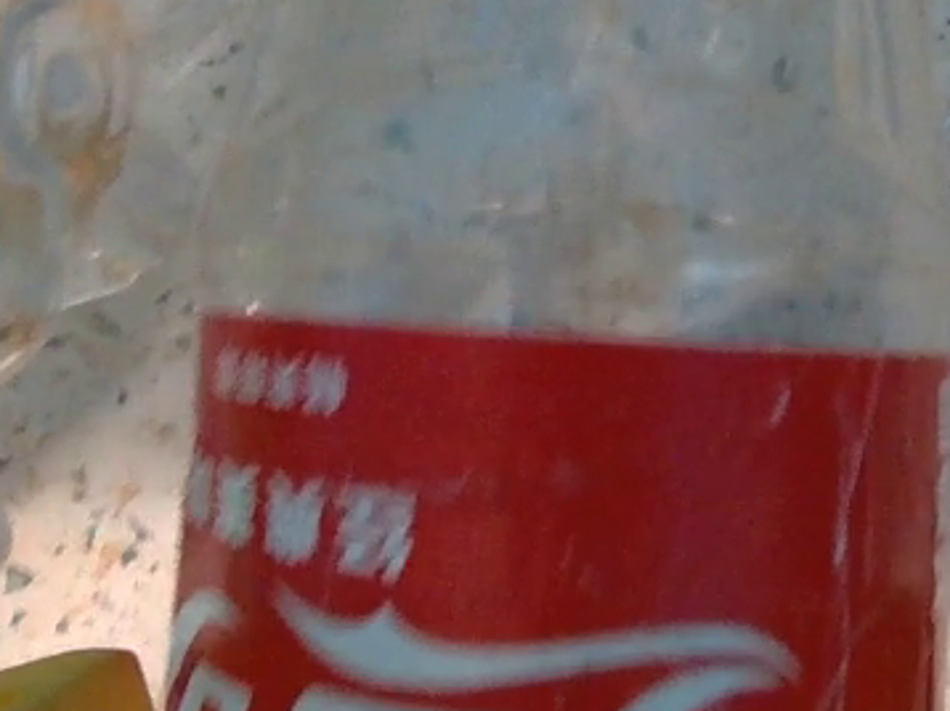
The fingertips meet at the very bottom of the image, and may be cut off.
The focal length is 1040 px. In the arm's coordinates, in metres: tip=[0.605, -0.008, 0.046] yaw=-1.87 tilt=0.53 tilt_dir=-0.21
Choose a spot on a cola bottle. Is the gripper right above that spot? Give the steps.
Cola bottle: pixel (566, 468)
Where the gripper would land: (637, 701)
Error right in the picture ~ -0.002 m
Error up in the picture ~ 0.023 m
Picture right, in the arm's axes = (cos(yaw), sin(yaw)) = (cos(-1.87), sin(-1.87)) = (-0.295, -0.956)
Picture up, in the arm's axes = (-sin(yaw), cos(yaw)) = (0.956, -0.295)
Move = error right * picture right + error up * picture up = -0.002 * (-0.295, -0.956) + 0.023 * (0.956, -0.295) = (0.023, -0.005) m
Target = tip + move = (0.605, -0.008) + (0.023, -0.005) = (0.628, -0.013) m
Distance to move = sqrt(0.023**2 + (-0.005)**2) = 0.024 m
Lined up (within 0.02 m)? 0.024 >= 0.02, so no
